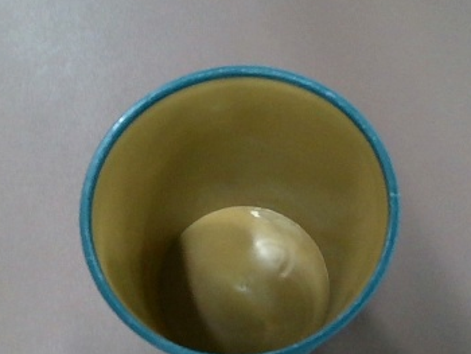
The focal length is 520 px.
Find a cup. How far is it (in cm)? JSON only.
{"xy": [241, 218], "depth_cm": 21.8}
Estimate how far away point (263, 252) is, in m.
0.22
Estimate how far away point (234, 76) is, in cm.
14.5
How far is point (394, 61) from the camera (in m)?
0.27
